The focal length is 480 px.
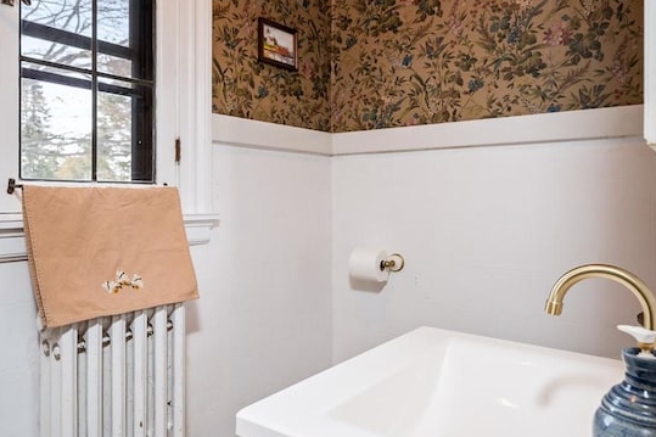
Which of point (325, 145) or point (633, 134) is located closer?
point (633, 134)

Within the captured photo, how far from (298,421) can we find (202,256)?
2.56ft

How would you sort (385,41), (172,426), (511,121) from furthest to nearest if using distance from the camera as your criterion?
(385,41), (511,121), (172,426)

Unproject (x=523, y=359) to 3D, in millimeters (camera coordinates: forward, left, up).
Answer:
(1213, -489, -353)

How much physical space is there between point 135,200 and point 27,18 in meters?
0.48

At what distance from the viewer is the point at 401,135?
5.79 ft

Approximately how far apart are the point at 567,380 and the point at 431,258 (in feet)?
2.16

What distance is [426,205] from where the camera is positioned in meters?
1.72

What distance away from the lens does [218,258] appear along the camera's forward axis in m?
1.53

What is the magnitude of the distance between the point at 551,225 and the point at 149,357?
1.23 meters

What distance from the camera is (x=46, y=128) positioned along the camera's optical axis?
1.13m

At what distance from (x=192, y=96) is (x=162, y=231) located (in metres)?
0.44

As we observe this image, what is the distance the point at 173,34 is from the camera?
138 cm

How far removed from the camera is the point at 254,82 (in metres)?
1.64

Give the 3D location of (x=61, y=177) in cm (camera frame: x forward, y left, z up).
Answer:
(115, 66, 10)

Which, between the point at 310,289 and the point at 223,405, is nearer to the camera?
the point at 223,405

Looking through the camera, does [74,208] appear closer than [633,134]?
Yes

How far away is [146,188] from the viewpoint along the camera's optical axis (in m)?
1.24

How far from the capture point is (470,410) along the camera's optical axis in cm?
117

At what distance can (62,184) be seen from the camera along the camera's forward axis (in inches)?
45.0

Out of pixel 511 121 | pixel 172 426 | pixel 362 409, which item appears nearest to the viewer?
pixel 362 409

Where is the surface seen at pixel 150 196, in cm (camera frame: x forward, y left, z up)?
(122, 46, 6)

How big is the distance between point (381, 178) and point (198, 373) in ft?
3.10
